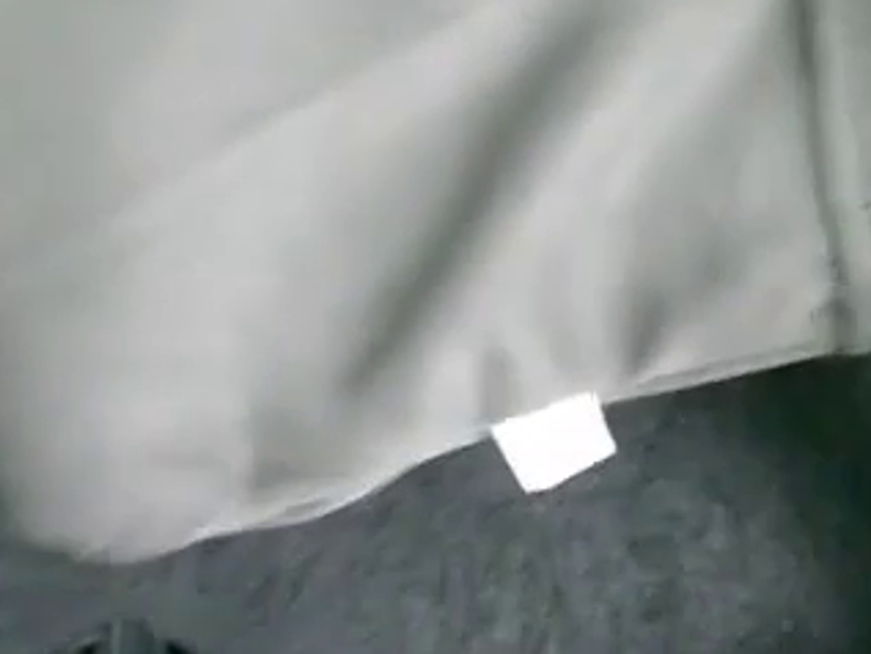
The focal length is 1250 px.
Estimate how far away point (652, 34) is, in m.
0.205
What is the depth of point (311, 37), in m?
0.210
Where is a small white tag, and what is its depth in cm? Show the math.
Pixel: (550, 441)
Opposite edges: (506, 463), (607, 425)
Span in the image = √((607 − 506)² + (463 − 425)²) = 108 px
True span ≈ 1.9 cm
Depth = focal length × true span / span in the image = 1250 × 1.9 / 108 = 22.0 cm
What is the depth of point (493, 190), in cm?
21.0
